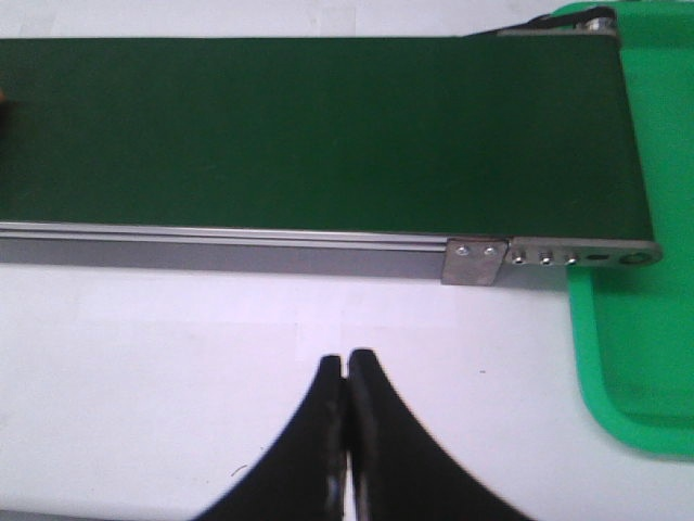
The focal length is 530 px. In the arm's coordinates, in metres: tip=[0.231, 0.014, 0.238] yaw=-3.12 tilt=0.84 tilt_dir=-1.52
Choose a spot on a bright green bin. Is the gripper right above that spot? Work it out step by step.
Bright green bin: at (632, 314)
Going straight down, the gripper lands at: (372, 479)
Error right in the picture ~ 0.170 m
Error up in the picture ~ 0.092 m
Picture right, in the arm's axes = (cos(yaw), sin(yaw)) = (cos(-3.12), sin(-3.12)) = (-1.000, -0.022)
Picture up, in the arm's axes = (-sin(yaw), cos(yaw)) = (0.022, -1.000)
Move = error right * picture right + error up * picture up = 0.170 * (-1.000, -0.022) + 0.092 * (0.022, -1.000) = (-0.168, -0.096) m
New position = tip + move = (0.231, 0.014) + (-0.168, -0.096) = (0.063, -0.082) m
Length of the move = sqrt((-0.168)**2 + (-0.096)**2) = 0.193 m
Lined up (within 0.02 m)? 0.193 >= 0.02, so no
